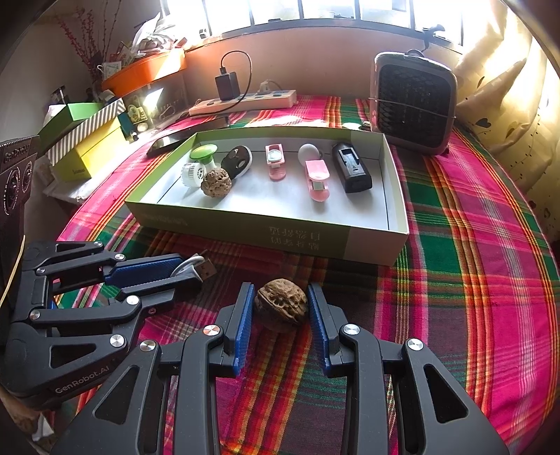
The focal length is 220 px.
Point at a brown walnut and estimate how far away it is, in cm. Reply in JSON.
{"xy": [280, 303], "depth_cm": 10.4}
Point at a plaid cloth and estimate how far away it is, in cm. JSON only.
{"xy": [455, 256], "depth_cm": 13.2}
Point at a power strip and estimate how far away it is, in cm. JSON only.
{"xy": [280, 98], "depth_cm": 37.3}
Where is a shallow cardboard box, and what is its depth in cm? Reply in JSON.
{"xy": [370, 220], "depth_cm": 16.5}
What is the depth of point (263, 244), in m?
0.156
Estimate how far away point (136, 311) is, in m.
0.086
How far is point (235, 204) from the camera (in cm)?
19.7
